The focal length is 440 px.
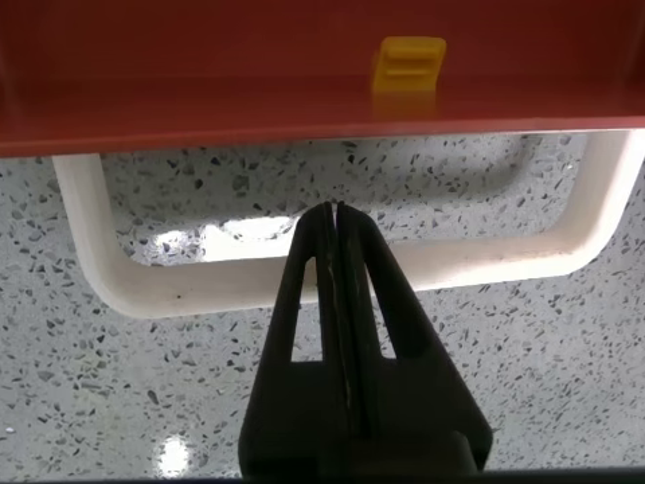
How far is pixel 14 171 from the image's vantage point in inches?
4.66

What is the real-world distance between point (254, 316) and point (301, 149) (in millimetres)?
64

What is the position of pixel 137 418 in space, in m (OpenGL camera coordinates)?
(-0.073, -0.069, -0.166)

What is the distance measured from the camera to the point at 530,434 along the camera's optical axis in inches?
9.29

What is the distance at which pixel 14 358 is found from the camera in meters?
0.143

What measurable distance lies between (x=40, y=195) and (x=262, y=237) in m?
0.068

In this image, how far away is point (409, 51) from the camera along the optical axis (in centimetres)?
10.6

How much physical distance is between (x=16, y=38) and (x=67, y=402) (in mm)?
124

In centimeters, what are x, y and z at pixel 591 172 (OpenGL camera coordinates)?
(8.2, 2.1, -13.6)

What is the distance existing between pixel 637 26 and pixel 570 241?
0.064 meters

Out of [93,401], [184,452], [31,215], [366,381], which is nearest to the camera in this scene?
[366,381]

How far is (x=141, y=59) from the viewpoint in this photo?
108 mm

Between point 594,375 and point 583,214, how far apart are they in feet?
0.428

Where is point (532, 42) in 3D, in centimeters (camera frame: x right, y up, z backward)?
(6.0, 5.7, -12.6)

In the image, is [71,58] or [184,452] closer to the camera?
[71,58]

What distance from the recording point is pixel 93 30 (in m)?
0.104

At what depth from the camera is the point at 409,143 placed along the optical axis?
0.147 m

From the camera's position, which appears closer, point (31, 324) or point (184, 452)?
point (31, 324)

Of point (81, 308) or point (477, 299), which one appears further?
point (477, 299)

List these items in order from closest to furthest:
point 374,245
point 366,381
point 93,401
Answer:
1. point 366,381
2. point 374,245
3. point 93,401

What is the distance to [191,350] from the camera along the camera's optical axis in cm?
15.9

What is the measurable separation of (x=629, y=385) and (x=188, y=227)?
24.3 cm

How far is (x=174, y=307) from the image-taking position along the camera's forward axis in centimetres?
12.2
